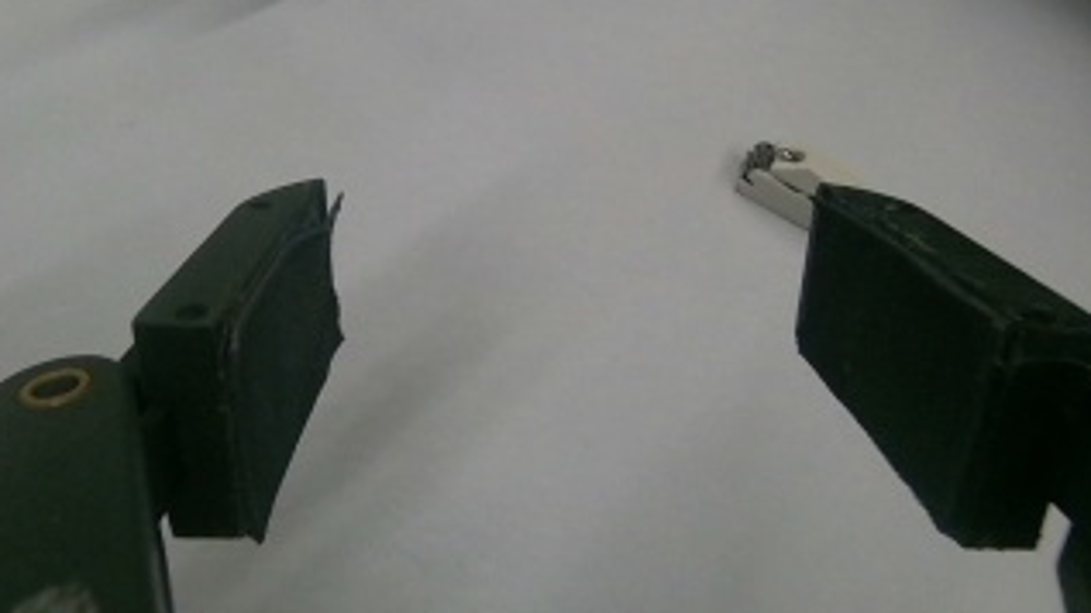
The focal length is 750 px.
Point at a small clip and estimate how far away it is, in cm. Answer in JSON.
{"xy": [786, 177], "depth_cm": 18.8}
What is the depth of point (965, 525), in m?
0.073
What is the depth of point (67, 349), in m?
0.132
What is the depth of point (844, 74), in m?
0.235
